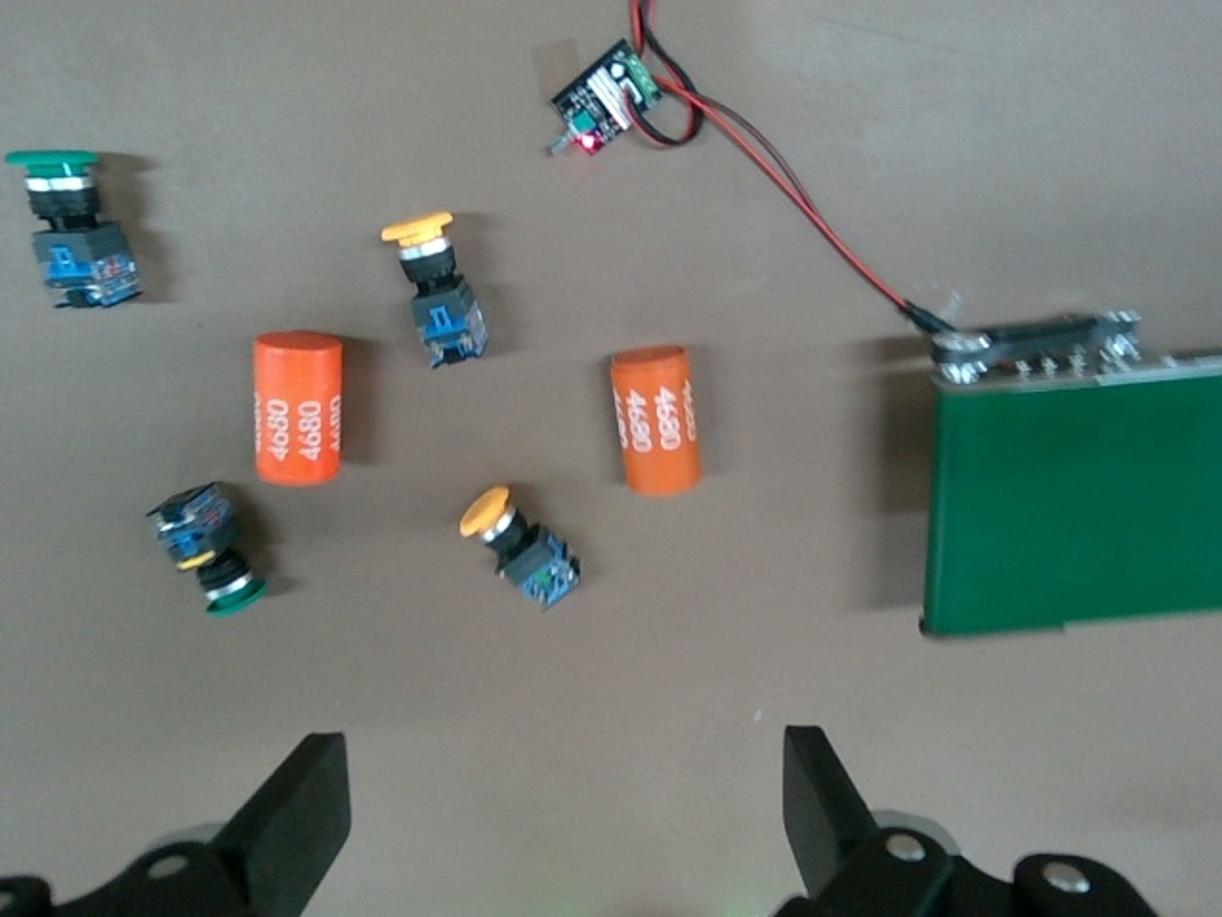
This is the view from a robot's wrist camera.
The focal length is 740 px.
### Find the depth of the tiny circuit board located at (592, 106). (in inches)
The camera is 15.3in from the tiny circuit board located at (592, 106).

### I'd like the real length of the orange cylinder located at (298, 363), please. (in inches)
Around 3.4in, longest side.

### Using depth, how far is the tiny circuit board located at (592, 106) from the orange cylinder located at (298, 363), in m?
It comes to 0.210m.

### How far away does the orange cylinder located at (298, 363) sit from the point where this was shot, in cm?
40.2cm.

